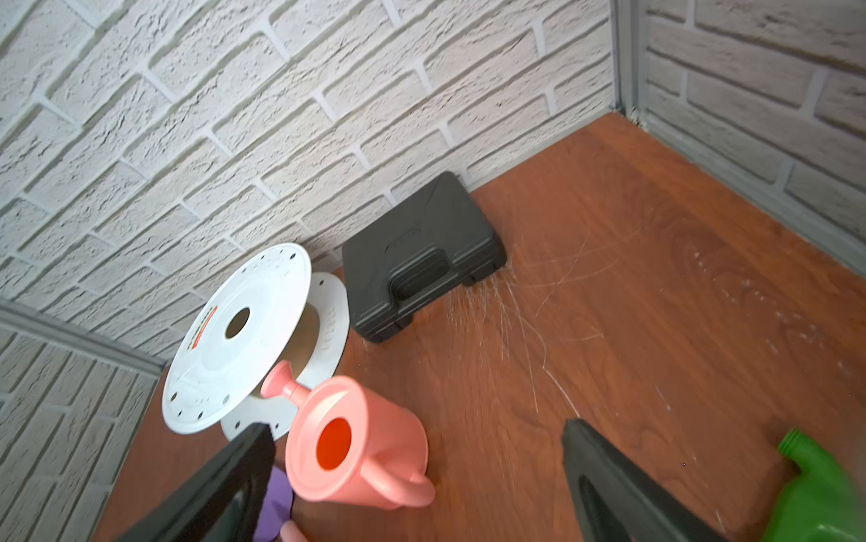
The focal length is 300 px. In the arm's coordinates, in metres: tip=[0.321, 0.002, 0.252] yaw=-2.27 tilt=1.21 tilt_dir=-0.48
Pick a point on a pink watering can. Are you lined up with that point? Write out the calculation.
Pink watering can: pixel (356, 445)
Going straight down, the gripper lands at: (564, 501)
Error right in the picture ≈ -0.143 m
Error up in the picture ≈ 0.034 m
Picture right, in the arm's axes = (cos(yaw), sin(yaw)) = (cos(-2.27), sin(-2.27)) = (-0.644, -0.765)
Picture up, in the arm's axes = (-sin(yaw), cos(yaw)) = (0.765, -0.644)
Move = error right × picture right + error up × picture up = -0.143 × (-0.644, -0.765) + 0.034 × (0.765, -0.644) = (0.118, 0.087) m
Goal = tip + move = (0.321, 0.002) + (0.118, 0.087) = (0.439, 0.089) m
Length of the move = √(0.118² + 0.087²) = 0.147 m
Lined up (within 0.02 m)? 0.147 ≥ 0.02, so no
